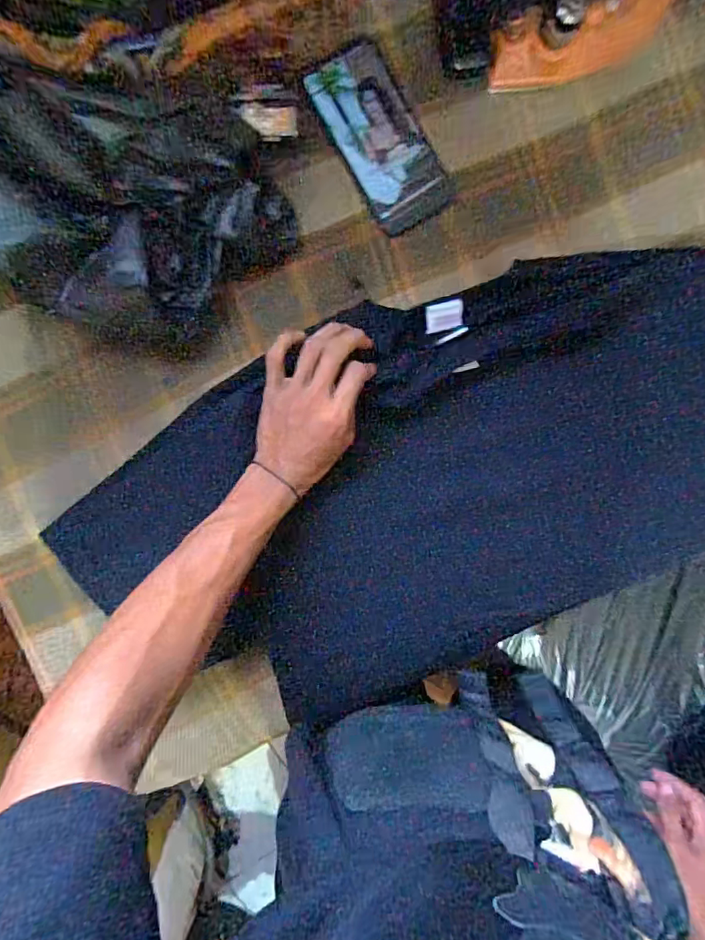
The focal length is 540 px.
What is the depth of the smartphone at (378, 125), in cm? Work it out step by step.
Edge pixels: (332, 55), (422, 222)
True size across the view ≈ 18.2 cm
Size in the image = √((422 − 332)² + (222 − 55)²) = 190 px
Depth = focal length × true size ÷ size in the image = 540 × 18.2 ÷ 190 = 51.7 cm
